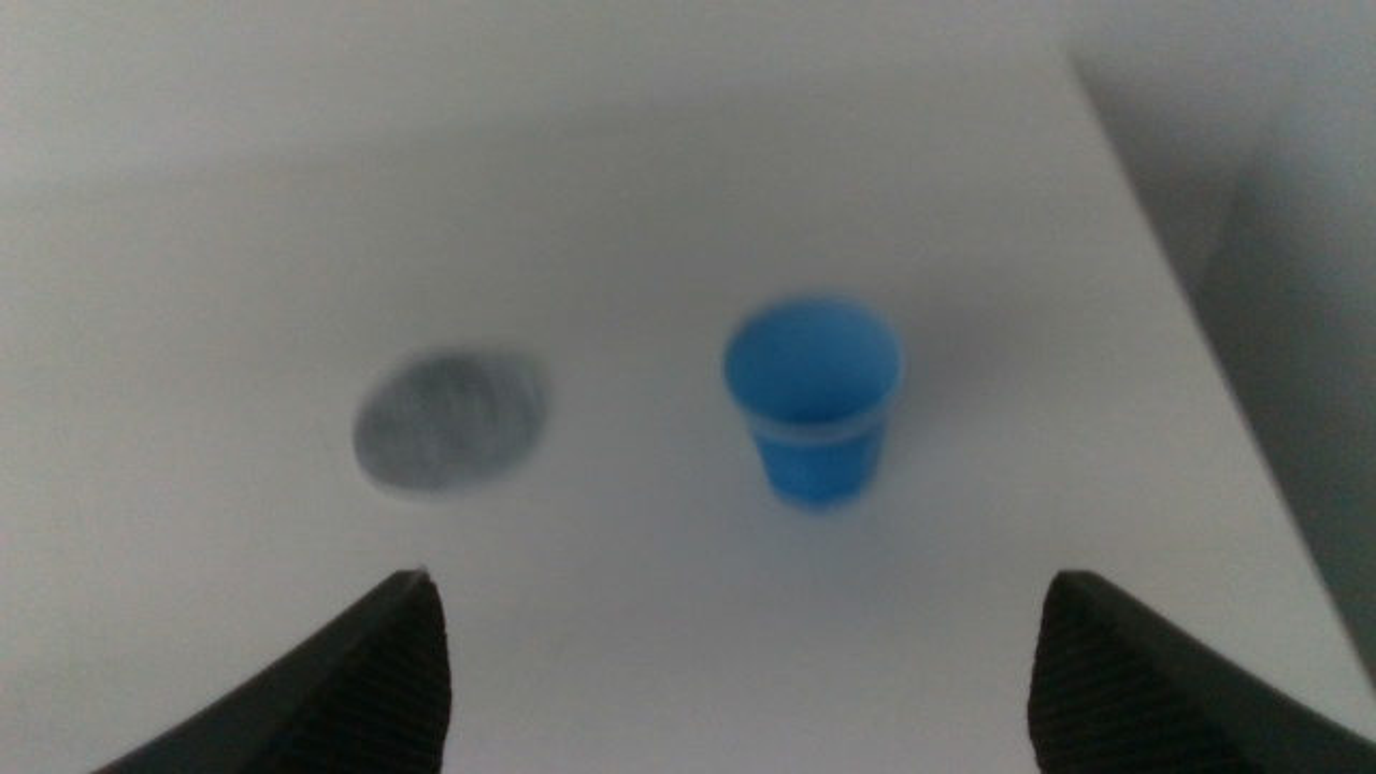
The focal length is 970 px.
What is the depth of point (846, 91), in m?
0.573
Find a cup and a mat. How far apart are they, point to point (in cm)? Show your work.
Cup: pixel (813, 398), depth ≈ 40.7 cm
Mat: pixel (450, 418), depth ≈ 46.8 cm
Difference across the image ≈ 16.7 cm
Depth difference = 46.8 - 40.7 = 6.1 cm
Total distance = sqrt(difference across the image^2 + depth difference^2) = sqrt(16.7^2 + 6.1^2) = 17.8 cm
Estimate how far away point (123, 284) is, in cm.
54.4
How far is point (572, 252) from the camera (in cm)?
52.1
